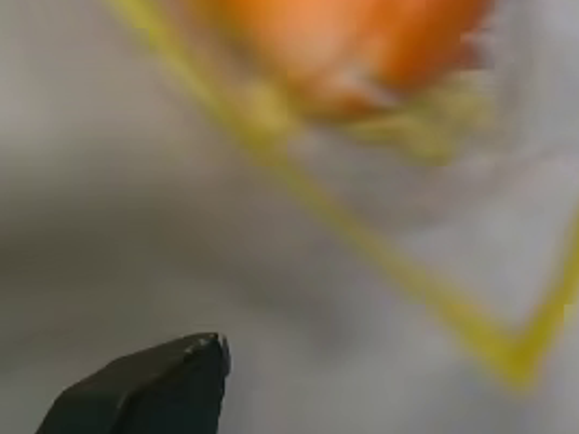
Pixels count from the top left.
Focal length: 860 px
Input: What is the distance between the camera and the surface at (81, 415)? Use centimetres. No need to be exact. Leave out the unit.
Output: 8
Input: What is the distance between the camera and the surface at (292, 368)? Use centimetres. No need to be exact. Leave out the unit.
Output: 12
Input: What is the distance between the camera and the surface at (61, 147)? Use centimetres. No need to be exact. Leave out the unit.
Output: 12
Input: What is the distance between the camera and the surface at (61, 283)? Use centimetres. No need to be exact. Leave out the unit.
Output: 11
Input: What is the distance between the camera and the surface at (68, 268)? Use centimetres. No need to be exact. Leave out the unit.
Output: 11
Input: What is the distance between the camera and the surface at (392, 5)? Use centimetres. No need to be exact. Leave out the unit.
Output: 13
